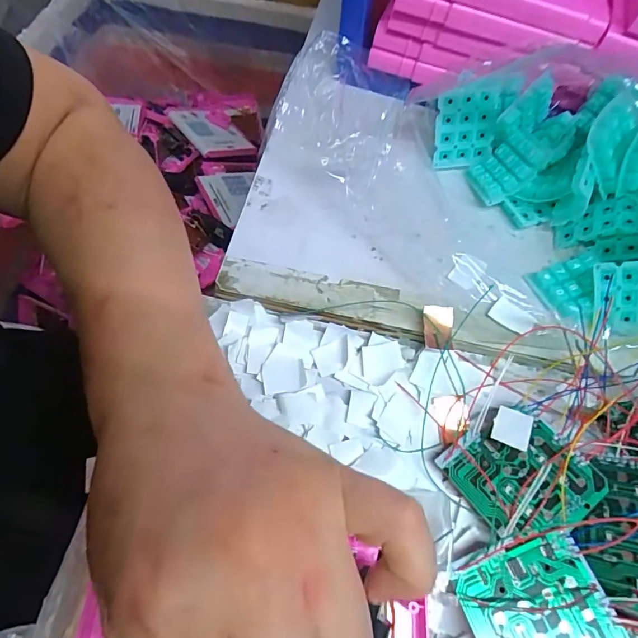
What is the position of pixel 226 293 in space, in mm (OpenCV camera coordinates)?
(-67, -19, 315)

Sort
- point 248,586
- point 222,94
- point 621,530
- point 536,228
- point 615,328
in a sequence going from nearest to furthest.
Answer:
point 248,586 → point 621,530 → point 615,328 → point 536,228 → point 222,94

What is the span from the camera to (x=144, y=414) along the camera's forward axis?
0.507ft

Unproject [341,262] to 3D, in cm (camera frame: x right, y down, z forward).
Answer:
(1.7, -4.3, 32.8)

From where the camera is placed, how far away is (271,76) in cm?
99.9

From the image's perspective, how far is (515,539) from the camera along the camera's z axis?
0.242 metres

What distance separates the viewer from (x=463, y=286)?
1.064ft

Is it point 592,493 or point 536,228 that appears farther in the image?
point 536,228

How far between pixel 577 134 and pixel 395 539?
0.361 m

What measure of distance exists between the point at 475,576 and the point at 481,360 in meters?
0.139

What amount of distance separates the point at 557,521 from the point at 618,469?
0.170 ft

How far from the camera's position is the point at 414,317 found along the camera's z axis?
0.310m

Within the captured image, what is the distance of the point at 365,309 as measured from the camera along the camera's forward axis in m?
0.311

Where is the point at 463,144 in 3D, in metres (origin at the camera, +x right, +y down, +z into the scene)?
(0.122, -0.146, 0.365)

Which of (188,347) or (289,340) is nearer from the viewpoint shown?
(188,347)

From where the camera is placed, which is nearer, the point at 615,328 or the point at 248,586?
the point at 248,586

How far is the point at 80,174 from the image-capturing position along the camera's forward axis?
23.0 centimetres

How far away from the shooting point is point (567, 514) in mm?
248

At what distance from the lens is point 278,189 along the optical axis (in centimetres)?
36.1

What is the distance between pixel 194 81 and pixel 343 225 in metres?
0.931

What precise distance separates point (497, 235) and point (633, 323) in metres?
0.114

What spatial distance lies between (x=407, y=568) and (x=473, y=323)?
0.215m

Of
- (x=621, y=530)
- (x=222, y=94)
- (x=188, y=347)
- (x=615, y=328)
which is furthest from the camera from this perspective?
(x=222, y=94)
